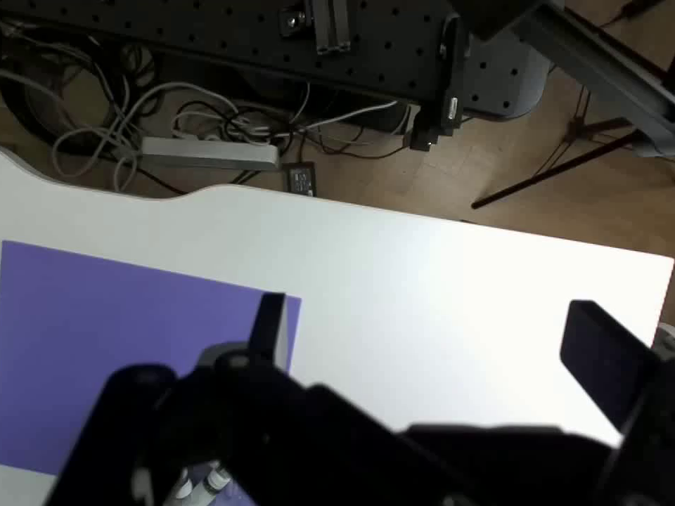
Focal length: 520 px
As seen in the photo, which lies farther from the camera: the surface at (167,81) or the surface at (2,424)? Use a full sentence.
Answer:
Of the surface at (167,81) and the surface at (2,424), the one with the larger depth is the surface at (167,81).
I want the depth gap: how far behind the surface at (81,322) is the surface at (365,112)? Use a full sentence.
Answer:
Taking the surface at (81,322) as the reference, the surface at (365,112) is farther away by 0.761 m.
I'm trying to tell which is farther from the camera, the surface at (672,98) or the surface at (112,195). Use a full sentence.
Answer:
Comparing the surface at (672,98) with the surface at (112,195), the object at greater depth is the surface at (112,195).
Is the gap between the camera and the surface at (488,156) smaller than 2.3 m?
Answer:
yes
